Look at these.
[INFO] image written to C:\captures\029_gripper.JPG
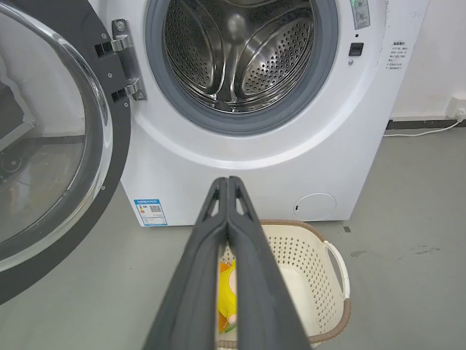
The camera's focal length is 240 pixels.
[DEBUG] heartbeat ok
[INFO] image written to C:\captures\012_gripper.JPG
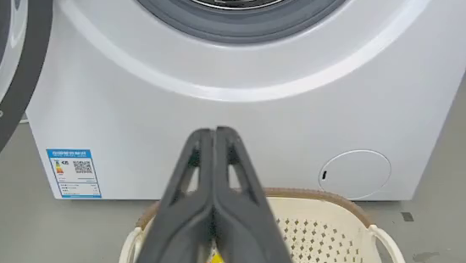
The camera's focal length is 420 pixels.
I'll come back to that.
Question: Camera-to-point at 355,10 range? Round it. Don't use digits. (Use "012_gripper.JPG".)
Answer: twenty inches

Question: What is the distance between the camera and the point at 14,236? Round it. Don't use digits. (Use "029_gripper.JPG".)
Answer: twelve inches

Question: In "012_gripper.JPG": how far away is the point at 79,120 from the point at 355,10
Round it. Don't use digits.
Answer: sixteen inches

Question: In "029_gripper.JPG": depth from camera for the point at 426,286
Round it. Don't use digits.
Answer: twenty-two inches

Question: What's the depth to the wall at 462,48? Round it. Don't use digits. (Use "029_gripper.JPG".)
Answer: thirty-four inches

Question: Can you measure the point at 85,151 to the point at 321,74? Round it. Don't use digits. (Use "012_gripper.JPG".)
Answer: fourteen inches

